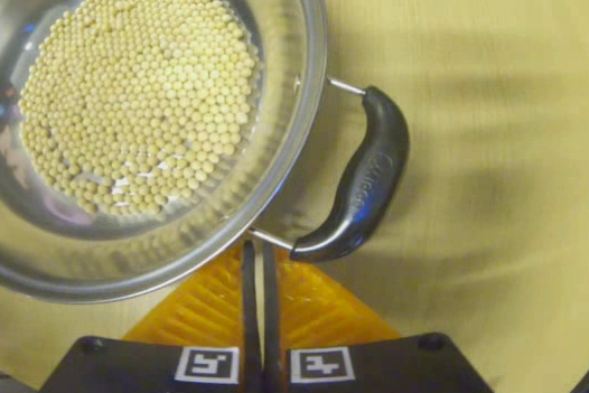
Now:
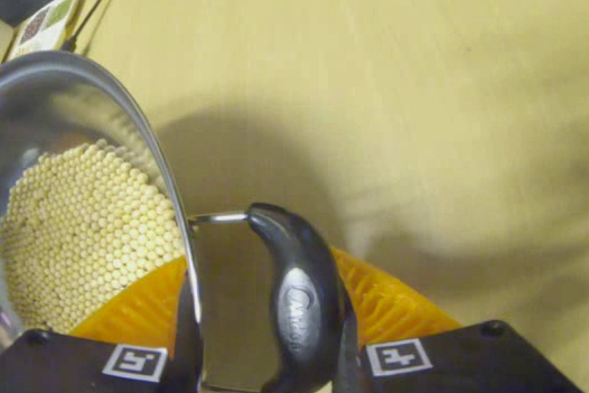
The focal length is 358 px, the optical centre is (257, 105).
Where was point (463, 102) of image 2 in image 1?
[391, 5]
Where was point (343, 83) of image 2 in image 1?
out of view
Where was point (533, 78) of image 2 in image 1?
[463, 8]
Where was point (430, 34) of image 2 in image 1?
out of view
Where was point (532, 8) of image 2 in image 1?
out of view
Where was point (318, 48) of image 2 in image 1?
out of view
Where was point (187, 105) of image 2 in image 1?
out of view
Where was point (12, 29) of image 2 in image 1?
out of view
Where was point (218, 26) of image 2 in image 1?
out of view
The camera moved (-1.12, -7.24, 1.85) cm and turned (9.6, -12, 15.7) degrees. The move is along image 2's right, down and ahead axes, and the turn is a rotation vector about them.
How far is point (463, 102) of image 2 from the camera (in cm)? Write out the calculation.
Same point in image 1: (391, 5)
Lens distortion: too large to triangulate
Depth by eye ≈ 21.3 cm
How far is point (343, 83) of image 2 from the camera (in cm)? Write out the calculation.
Same point in image 1: out of view, so can't triangulate
Depth by eye ≈ 26.1 cm
